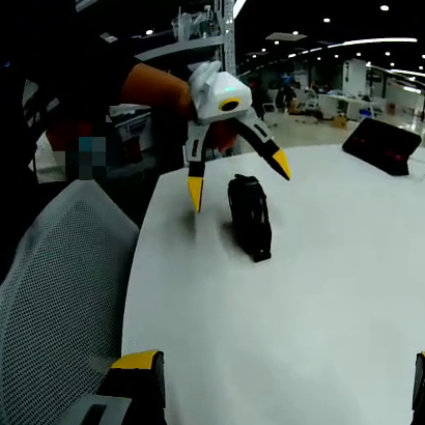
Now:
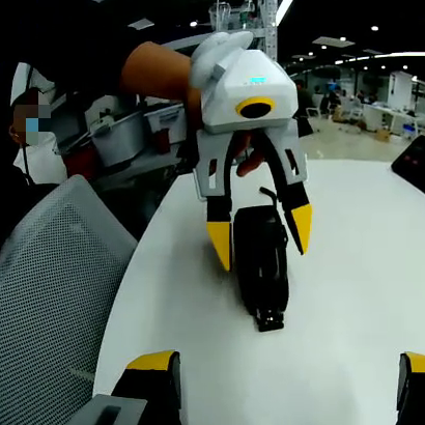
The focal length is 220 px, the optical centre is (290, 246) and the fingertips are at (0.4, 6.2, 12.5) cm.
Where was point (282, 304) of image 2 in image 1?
[269, 240]
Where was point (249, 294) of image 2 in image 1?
[244, 236]
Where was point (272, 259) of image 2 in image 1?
[259, 205]
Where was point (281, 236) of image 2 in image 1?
[262, 192]
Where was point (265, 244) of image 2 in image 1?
[254, 194]
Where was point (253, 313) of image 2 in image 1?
[247, 250]
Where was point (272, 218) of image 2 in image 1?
[254, 182]
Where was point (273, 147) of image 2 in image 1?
[244, 125]
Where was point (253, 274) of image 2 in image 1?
[246, 217]
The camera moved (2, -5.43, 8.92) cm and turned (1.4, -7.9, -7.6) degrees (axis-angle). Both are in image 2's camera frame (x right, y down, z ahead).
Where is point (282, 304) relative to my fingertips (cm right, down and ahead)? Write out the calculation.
Same point in image 1: (269, 240)
Lens distortion: small
Corrected for the turn = (269, 240) rotated by (-1.4, 7.9, 7.6) degrees = (300, 245)
Shift in y = 245 - 304 = -59 px
Pixels from centre = 245 - 246 = -1 px
Depth = (focal length * move down - pixels from centre * move ahead) / shift = (220 * (-5.43) - (-1) * 8.92) / (-59) = (-1194.6 - (-8.92)) / (-59) = -1185.68 / (-59) = 20.1 cm
Right of the camera = (x - centre x) * depth / focal length = (282 - 290) * 20.1 / 220 = -0.7 cm
Down from the camera = (y - centre y) * depth / focal length = (304 - 246) * 20.1 / 220 = 5.3 cm
Offset = (right, down, depth) - fingertips = (-0.7, 5.3, 20.1) - (0.4, 6.2, 12.5) = (-1.1, -0.9, 7.6) cm
Would the fingertips close on that exact spot? no
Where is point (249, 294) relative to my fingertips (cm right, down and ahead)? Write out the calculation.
Same point in image 1: (244, 236)
Lens distortion: small
Corrected for the turn = (244, 236) rotated by (-1.4, 7.9, 7.6) degrees = (276, 238)
Shift in y = 238 - 294 = -56 px
Pixels from centre = 238 - 246 = -8 px
Depth = (focal length * move down - pixels from centre * move ahead) / shift = (220 * (-5.43) - (-8) * 8.92) / (-56) = (-1194.6 - (-71.36)) / (-56) = -1123.24 / (-56) = 20.1 cm
Right of the camera: about -3.8 cm
Down from the camera: about 4.5 cm
Offset = (right, down, depth) - fingertips = (-3.8, 4.5, 20.1) - (0.4, 6.2, 12.5) = (-4.2, -1.7, 7.6) cm
Would the fingertips close on that exact spot? no
